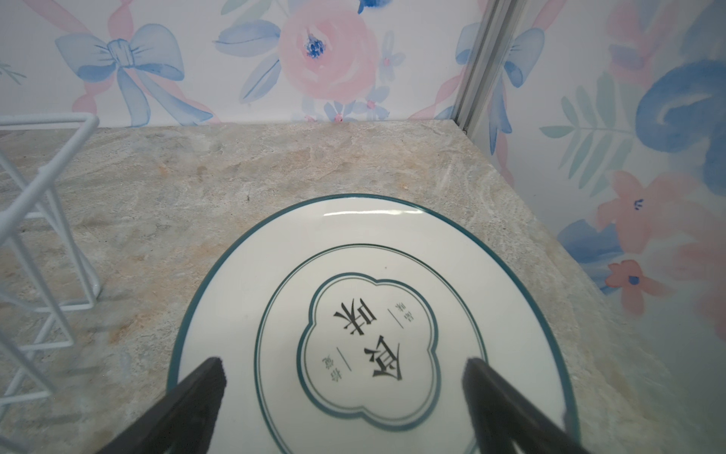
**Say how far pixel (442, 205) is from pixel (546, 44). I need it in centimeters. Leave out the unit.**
23.4

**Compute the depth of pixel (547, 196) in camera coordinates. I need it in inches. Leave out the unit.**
12.6

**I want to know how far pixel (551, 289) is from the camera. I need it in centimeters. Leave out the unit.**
21.4

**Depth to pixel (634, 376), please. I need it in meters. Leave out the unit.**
0.172

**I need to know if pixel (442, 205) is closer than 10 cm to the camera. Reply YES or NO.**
NO

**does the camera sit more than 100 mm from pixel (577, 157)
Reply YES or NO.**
YES

